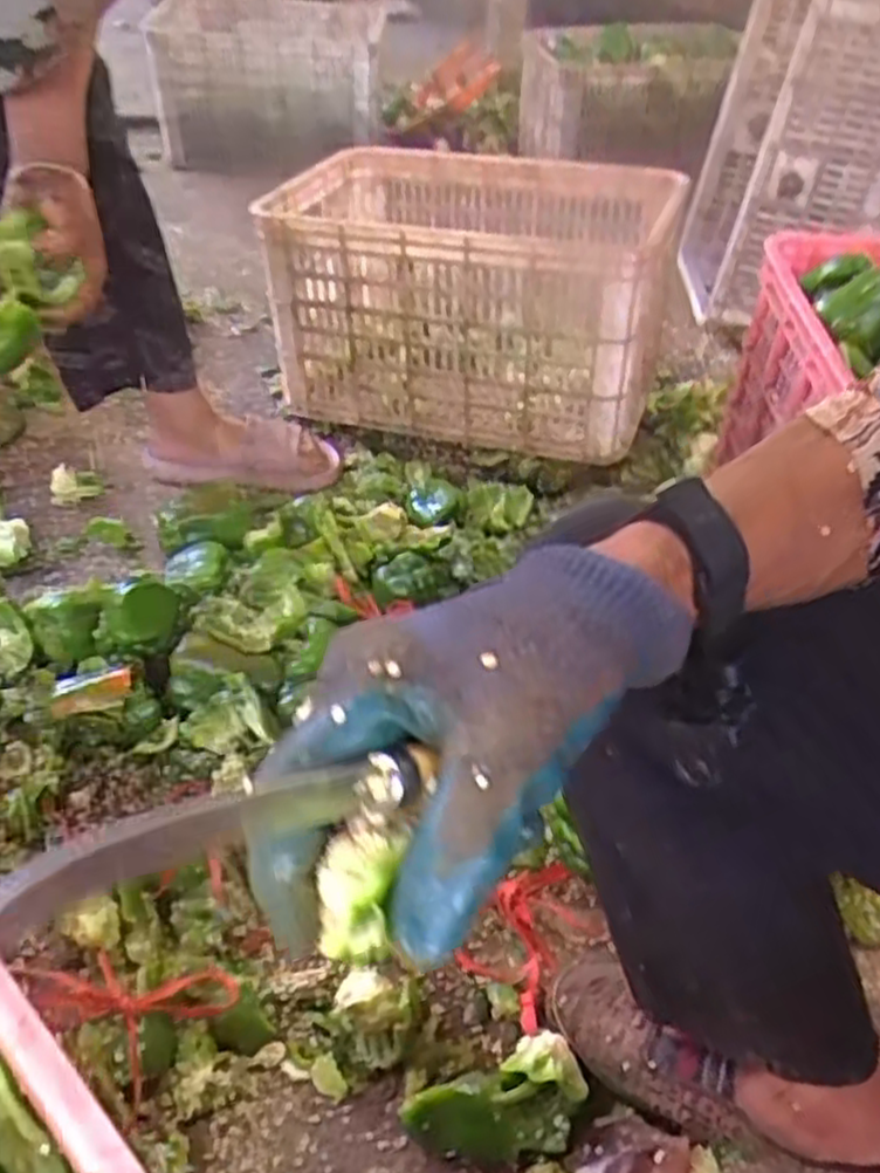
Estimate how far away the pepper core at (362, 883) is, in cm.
24.2
